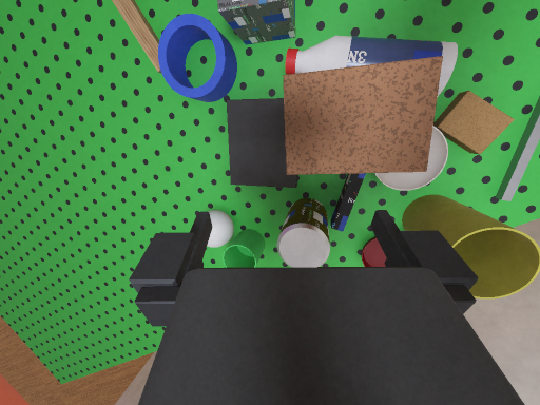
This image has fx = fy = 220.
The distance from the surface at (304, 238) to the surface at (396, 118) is 16.6 cm.
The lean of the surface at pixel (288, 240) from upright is 89°.
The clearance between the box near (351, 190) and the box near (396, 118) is 1.1 cm.
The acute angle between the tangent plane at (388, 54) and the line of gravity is 76°.
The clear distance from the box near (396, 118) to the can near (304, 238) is 7.4 cm.
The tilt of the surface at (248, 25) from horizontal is 90°.
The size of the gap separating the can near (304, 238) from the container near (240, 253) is 6.1 cm.
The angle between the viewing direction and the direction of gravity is 21°.
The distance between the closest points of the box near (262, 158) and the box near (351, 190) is 7.1 cm.
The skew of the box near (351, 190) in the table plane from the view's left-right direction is 76°.
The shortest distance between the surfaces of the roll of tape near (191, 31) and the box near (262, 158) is 1.3 cm.
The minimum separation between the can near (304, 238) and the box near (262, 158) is 2.3 cm.
